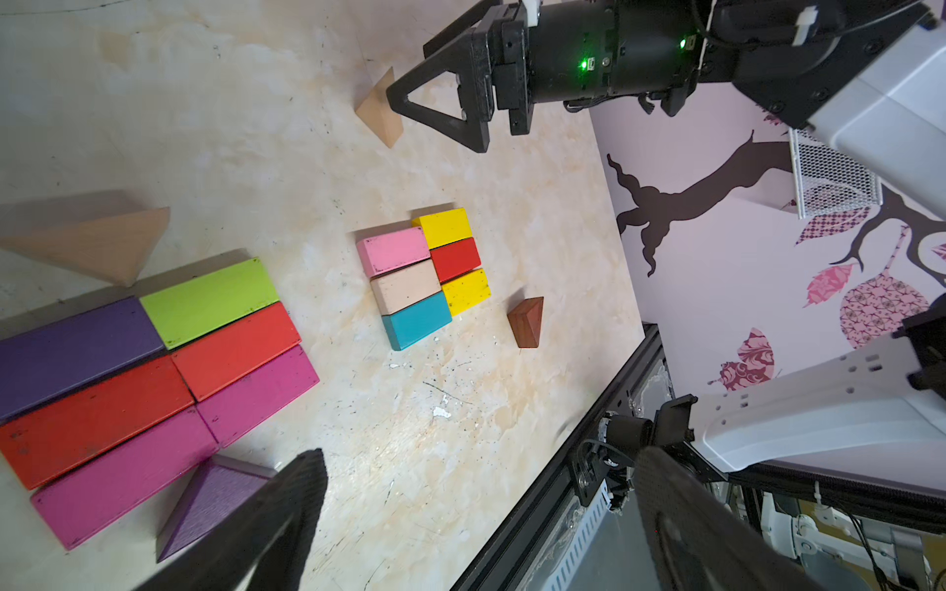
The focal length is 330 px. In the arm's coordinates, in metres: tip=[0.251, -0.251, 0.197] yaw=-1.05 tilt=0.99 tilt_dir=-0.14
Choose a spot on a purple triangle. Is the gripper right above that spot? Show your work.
Purple triangle: pixel (209, 507)
Going straight down, the gripper lands at: (291, 414)
Error right in the image ≈ -0.042 m
Error up in the image ≈ -0.037 m
Image right, in the arm's axes = (cos(yaw), sin(yaw)) = (cos(-1.05), sin(-1.05)) = (0.498, -0.867)
Image up, in the arm's axes = (-sin(yaw), cos(yaw)) = (0.867, 0.498)
Move = error right * image right + error up * image up = -0.042 * (0.498, -0.867) + (-0.037) * (0.867, 0.498) = (-0.053, 0.018) m
Goal = tip + move = (0.251, -0.251) + (-0.053, 0.018) = (0.198, -0.233) m
Distance to move = sqrt((-0.053)^2 + 0.018^2) = 0.056 m
Lined up (within 0.02 m)? 0.056 >= 0.02, so no
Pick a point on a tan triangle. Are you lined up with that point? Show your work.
Tan triangle: pixel (98, 246)
Going straight down, the gripper lands at: (291, 414)
Error right in the image ≈ -0.101 m
Error up in the image ≈ 0.079 m
Image right, in the arm's axes = (cos(yaw), sin(yaw)) = (cos(-1.05), sin(-1.05)) = (0.498, -0.867)
Image up, in the arm's axes = (-sin(yaw), cos(yaw)) = (0.867, 0.498)
Move = error right * image right + error up * image up = -0.101 * (0.498, -0.867) + 0.079 * (0.867, 0.498) = (0.018, 0.127) m
Goal = tip + move = (0.251, -0.251) + (0.018, 0.127) = (0.269, -0.124) m
Distance to move = sqrt(0.018^2 + 0.127^2) = 0.128 m
Lined up (within 0.02 m)? 0.128 >= 0.02, so no
